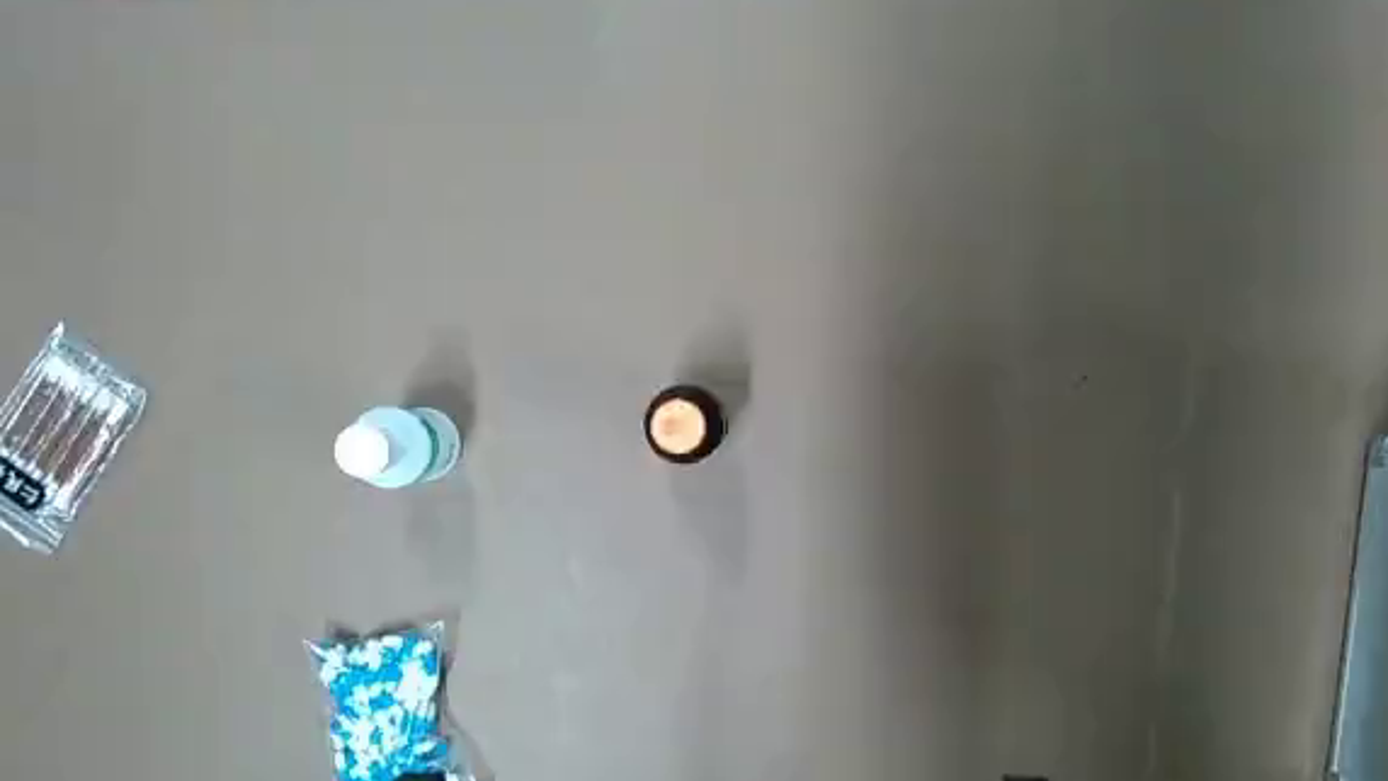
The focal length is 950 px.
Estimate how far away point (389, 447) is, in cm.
50.8
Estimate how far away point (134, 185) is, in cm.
58.3
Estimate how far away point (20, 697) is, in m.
0.606
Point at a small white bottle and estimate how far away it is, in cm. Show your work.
Pixel: (391, 447)
Opposite edges: (397, 408), (397, 486)
Size in the image = 486 - 408 = 78 px
Physical size ≈ 4.5 cm
Distance = focal length × physical size / size in the image = 950 × 4.5 / 78 = 54.8 cm
